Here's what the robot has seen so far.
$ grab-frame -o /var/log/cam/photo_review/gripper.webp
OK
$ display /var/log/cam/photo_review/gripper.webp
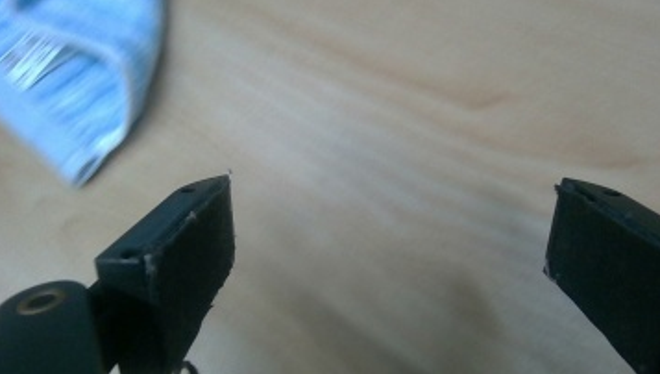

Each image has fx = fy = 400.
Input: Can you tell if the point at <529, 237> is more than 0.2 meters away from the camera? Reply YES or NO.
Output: NO
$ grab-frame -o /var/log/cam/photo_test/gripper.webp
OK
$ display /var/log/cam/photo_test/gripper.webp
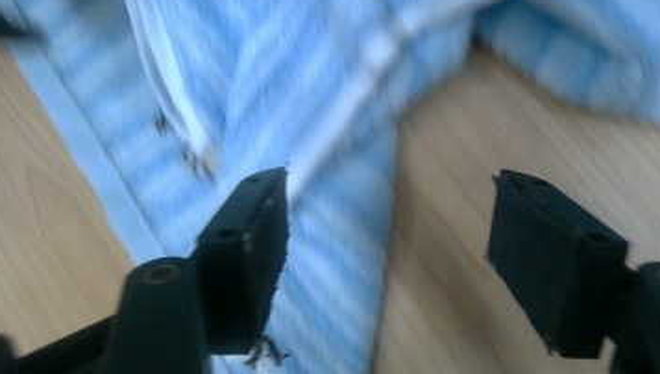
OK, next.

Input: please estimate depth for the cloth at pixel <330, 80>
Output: Close to 0.147 meters.
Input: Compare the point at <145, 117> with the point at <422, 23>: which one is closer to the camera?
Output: Pretty sure it's the point at <422, 23>.
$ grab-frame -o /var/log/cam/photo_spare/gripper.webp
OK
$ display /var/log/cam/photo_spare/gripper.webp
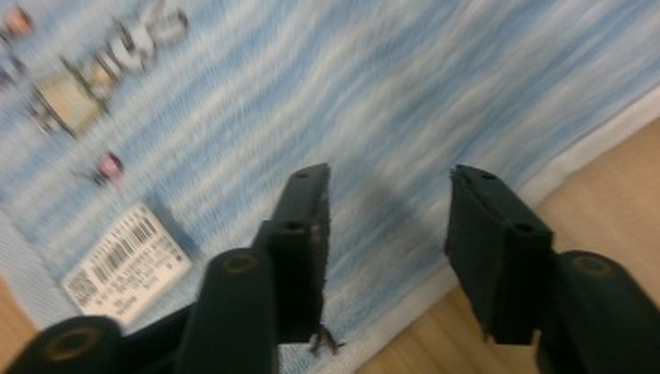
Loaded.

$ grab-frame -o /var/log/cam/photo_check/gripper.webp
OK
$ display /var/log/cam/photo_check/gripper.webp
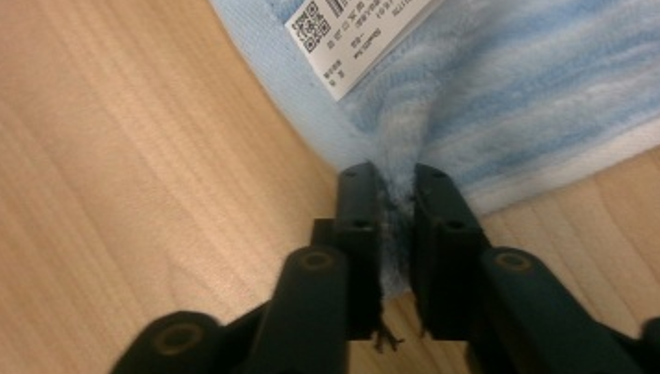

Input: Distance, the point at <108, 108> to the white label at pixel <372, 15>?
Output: Just about 0.078 meters.
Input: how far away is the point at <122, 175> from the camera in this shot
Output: The camera is 0.114 meters from the point at <122, 175>.
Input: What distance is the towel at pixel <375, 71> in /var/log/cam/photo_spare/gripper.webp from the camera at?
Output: Approximately 0.130 meters.
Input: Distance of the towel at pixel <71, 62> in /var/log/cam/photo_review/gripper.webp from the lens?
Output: Roughly 0.180 meters.
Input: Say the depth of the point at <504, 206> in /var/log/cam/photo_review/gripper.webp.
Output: It's about 0.134 meters away.
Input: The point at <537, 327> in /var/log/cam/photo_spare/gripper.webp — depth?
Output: The point at <537, 327> in /var/log/cam/photo_spare/gripper.webp sits about 0.073 meters away.
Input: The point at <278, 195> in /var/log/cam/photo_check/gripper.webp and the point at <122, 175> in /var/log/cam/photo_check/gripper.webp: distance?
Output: I'd say 0.043 meters.
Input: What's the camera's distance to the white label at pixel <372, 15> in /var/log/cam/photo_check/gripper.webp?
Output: The white label at pixel <372, 15> in /var/log/cam/photo_check/gripper.webp sits about 0.110 meters away.
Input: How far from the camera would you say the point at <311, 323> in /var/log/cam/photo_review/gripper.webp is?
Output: Approximately 0.123 meters.
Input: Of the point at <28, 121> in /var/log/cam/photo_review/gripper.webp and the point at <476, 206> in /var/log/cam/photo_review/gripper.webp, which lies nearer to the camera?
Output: That would be the point at <476, 206> in /var/log/cam/photo_review/gripper.webp.
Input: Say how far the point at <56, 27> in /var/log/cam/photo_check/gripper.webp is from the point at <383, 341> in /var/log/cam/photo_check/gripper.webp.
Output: Close to 0.127 meters.
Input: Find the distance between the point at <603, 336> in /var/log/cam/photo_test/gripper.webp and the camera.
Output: Close to 0.071 meters.
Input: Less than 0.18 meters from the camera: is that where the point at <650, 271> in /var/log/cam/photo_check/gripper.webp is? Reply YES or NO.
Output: YES
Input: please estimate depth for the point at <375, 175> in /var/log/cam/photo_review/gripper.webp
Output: Somewhere near 0.144 meters.
